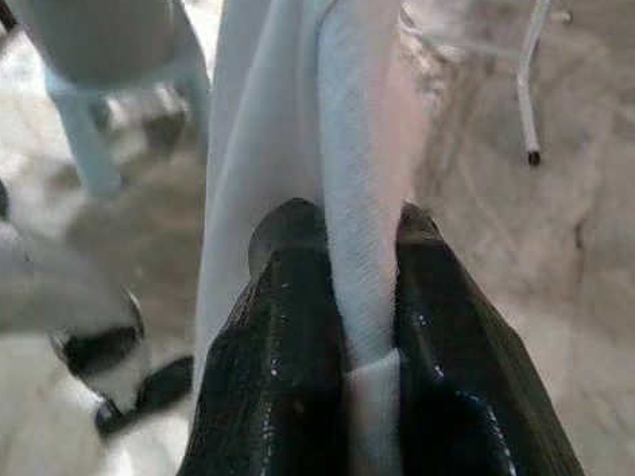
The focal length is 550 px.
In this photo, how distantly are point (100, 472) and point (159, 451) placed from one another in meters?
0.096

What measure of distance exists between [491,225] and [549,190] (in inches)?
6.57

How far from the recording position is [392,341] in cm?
6.3

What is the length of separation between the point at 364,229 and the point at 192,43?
1.096 meters

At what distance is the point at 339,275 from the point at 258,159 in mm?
40

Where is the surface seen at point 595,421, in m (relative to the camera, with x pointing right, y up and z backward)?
(0.453, -0.299, -0.916)

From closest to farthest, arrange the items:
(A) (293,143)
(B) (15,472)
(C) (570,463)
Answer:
(C) (570,463) → (A) (293,143) → (B) (15,472)

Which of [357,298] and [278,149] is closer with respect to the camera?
[357,298]

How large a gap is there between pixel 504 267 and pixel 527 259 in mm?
52

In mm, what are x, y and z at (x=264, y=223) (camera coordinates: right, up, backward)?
(-10, 3, -99)

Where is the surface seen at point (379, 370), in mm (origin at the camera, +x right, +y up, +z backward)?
(7, -14, -61)

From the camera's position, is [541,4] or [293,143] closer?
[293,143]

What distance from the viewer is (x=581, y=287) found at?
1038 mm

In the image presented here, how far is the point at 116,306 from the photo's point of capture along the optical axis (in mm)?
600

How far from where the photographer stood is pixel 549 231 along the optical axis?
3.636ft

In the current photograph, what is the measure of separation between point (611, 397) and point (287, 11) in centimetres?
103.8

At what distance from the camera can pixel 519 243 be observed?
42.99 inches

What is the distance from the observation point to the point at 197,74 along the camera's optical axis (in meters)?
1.046

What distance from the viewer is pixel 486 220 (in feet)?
3.684

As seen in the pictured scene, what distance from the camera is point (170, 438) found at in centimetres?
91.3

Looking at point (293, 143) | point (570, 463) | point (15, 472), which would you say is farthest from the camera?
point (15, 472)

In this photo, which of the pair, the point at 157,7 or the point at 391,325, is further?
the point at 157,7

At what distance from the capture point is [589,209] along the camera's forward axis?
1139 mm
